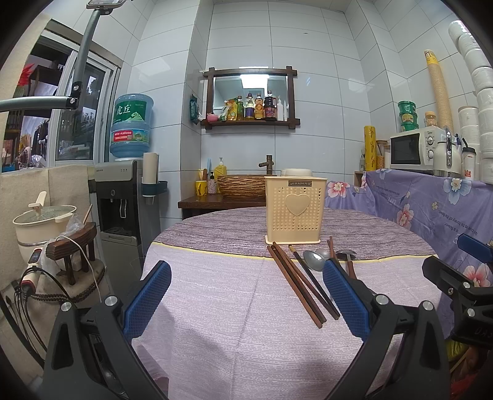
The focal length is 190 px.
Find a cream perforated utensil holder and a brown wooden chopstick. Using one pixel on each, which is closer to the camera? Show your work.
Cream perforated utensil holder: pixel (295, 199), depth ≈ 40.4 cm
Brown wooden chopstick: pixel (276, 257), depth ≈ 35.0 cm
Comparison: 35.0 < 40.4
Closer to the camera: brown wooden chopstick
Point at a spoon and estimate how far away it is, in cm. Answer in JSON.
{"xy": [314, 260], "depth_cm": 31.0}
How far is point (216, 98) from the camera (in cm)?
138.2
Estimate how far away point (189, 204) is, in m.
1.05
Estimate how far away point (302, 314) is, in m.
0.20
